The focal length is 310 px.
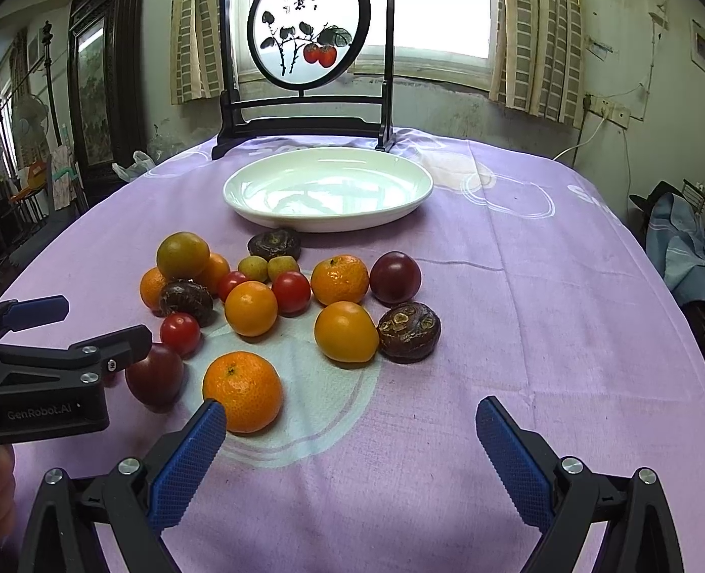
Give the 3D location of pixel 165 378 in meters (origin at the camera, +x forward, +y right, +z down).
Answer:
(0.154, -0.110, 0.052)

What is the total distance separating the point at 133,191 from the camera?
436mm

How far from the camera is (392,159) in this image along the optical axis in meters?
0.429

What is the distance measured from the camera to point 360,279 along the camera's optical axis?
0.735ft

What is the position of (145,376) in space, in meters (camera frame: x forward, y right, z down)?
(0.145, -0.119, 0.049)

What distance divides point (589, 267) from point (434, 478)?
0.969 ft

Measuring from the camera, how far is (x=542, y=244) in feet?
1.015

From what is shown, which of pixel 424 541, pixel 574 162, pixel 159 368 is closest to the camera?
pixel 424 541

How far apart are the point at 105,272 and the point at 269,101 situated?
46.0 cm

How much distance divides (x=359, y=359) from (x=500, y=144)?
1156 mm

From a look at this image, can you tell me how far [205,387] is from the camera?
146 millimetres

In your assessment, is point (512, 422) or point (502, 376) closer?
point (512, 422)

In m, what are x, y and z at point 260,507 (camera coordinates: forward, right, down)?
(0.122, -0.047, 0.110)

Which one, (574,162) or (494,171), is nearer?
(494,171)

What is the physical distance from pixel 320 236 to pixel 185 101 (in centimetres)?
116.3

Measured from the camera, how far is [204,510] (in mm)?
117

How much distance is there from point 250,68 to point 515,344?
4.559ft

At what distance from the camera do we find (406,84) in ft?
3.181

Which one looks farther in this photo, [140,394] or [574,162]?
[574,162]

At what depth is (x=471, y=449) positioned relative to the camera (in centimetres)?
14.7

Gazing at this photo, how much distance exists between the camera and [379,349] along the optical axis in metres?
0.204

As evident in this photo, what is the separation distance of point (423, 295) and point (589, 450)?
0.572 ft

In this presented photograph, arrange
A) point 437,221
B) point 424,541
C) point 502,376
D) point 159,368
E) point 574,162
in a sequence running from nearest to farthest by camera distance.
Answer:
point 424,541
point 159,368
point 502,376
point 437,221
point 574,162
